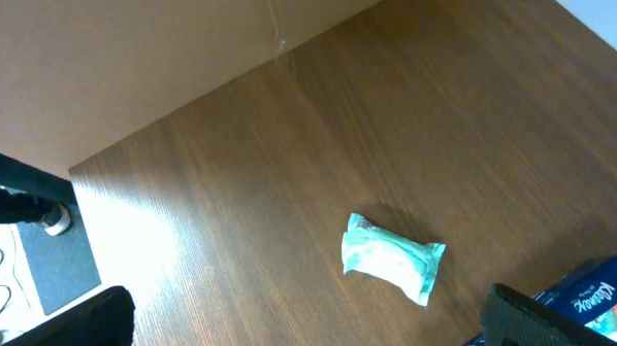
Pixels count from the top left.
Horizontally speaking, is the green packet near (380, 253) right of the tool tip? yes
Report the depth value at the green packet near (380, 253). approx. 0.388 meters
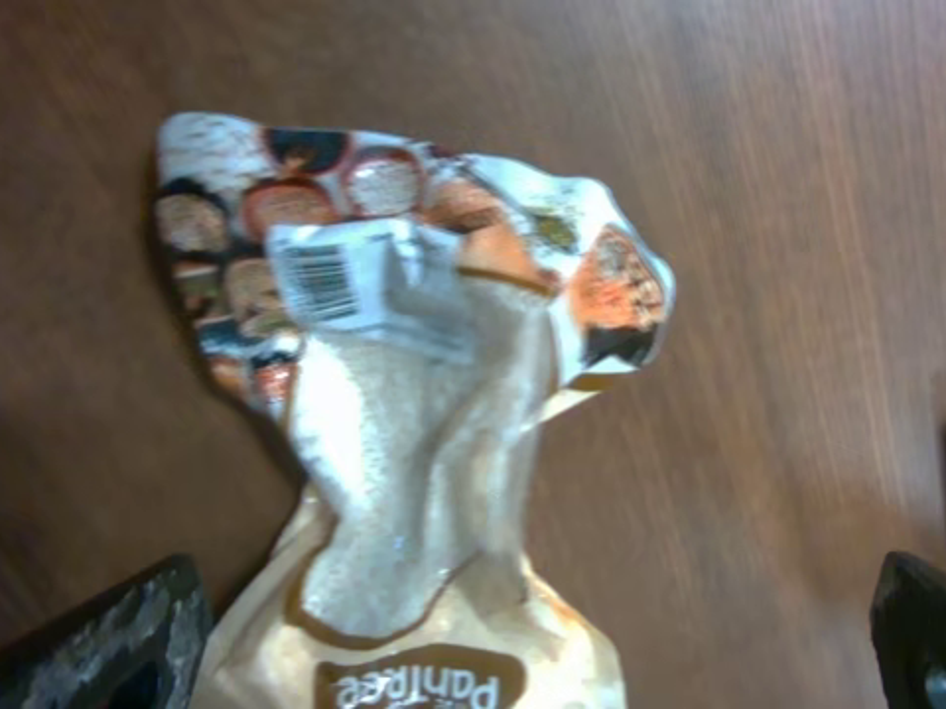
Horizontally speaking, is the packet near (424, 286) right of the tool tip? no
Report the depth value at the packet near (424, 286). approx. 0.156 meters
